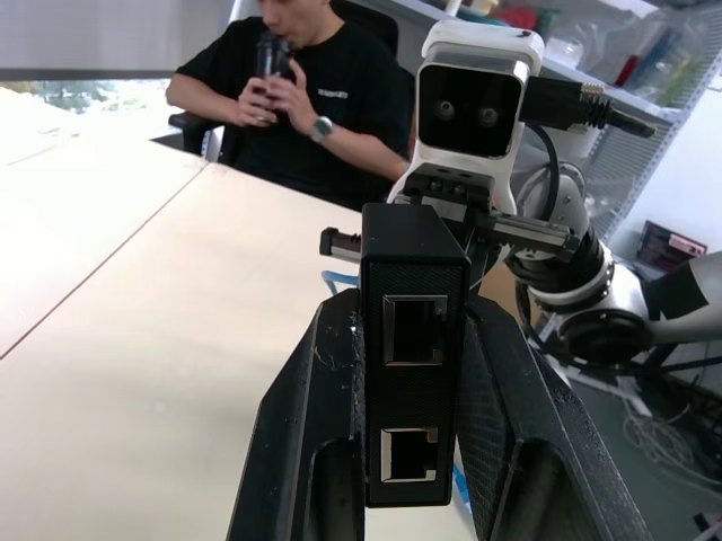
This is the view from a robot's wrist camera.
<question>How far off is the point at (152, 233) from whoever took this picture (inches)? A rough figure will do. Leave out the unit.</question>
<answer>18</answer>
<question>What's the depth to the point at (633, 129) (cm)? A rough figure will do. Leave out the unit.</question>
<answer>17</answer>
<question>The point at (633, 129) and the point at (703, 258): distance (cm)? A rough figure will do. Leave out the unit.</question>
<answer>22</answer>
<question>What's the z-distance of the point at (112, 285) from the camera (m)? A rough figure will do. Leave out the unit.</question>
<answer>0.36</answer>
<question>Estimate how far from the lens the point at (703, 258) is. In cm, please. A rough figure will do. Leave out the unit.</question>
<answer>32</answer>
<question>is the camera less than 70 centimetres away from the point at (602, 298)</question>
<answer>Yes</answer>
